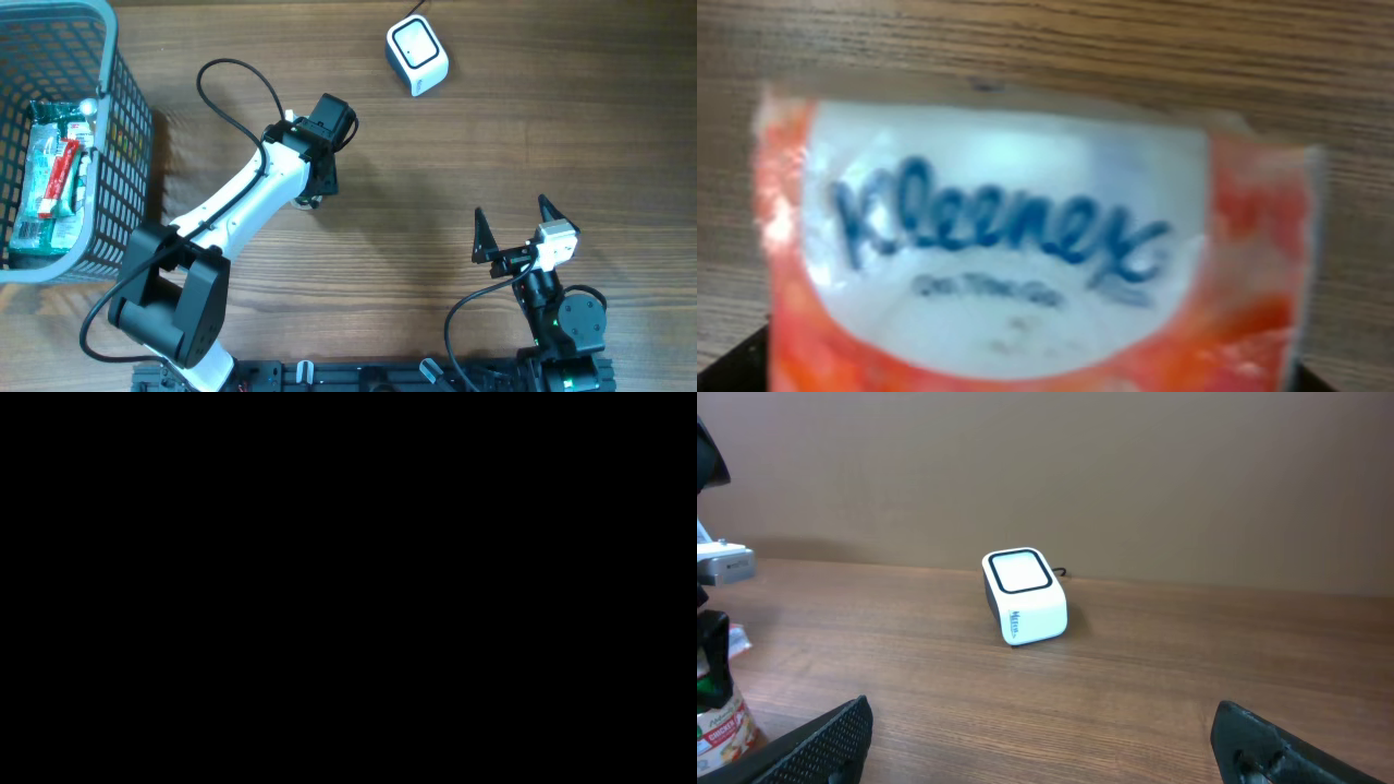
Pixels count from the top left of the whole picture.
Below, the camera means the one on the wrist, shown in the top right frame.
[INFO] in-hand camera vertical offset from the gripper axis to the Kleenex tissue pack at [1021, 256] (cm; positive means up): +3.5
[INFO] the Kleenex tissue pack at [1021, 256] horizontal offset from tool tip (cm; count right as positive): +0.3
